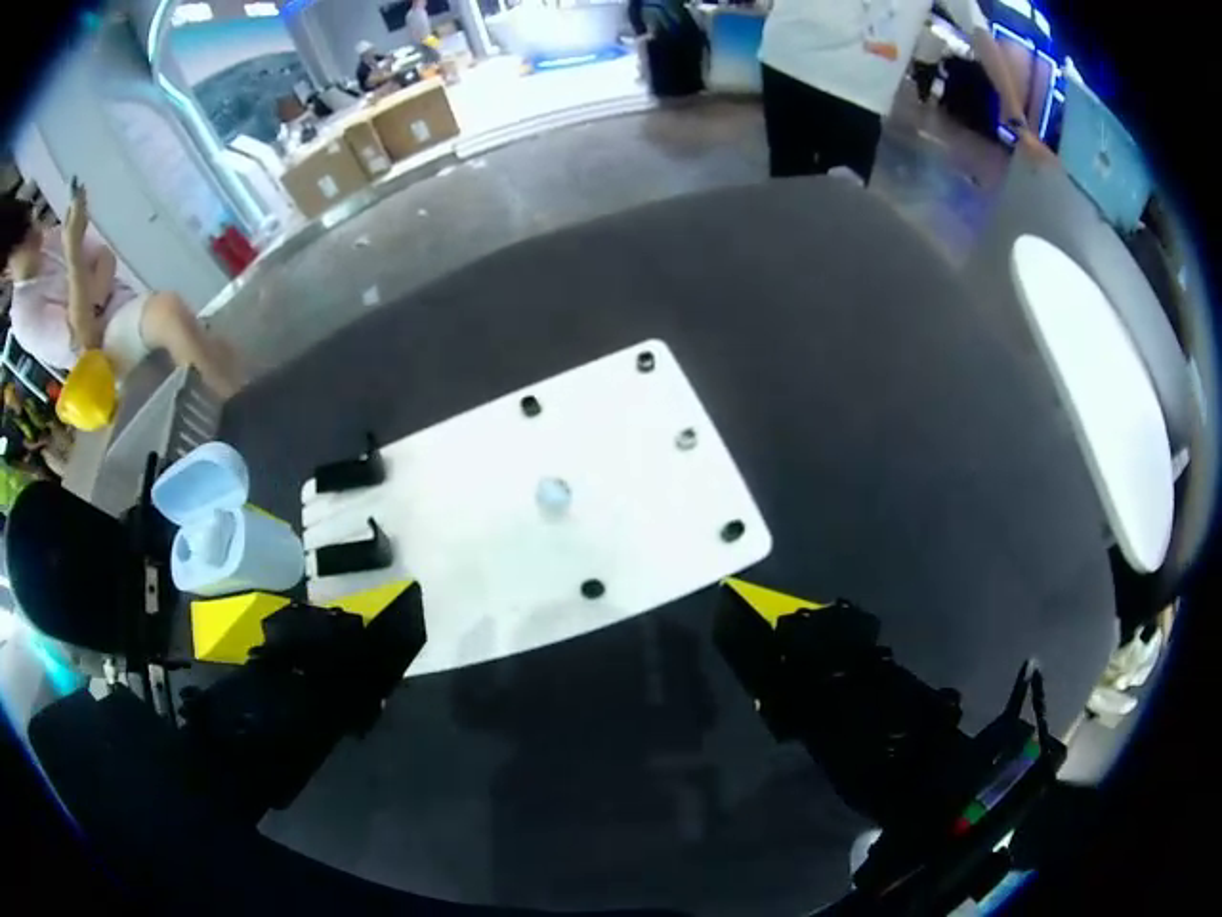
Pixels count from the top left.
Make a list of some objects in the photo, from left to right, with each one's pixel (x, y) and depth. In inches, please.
cardboard box: [323, 176], 71.6 in
cardboard box: [361, 136], 68.8 in
black plastic bracket: [369, 469], 9.4 in
black plastic bracket: [371, 554], 8.3 in
white plastic board: [600, 493], 9.0 in

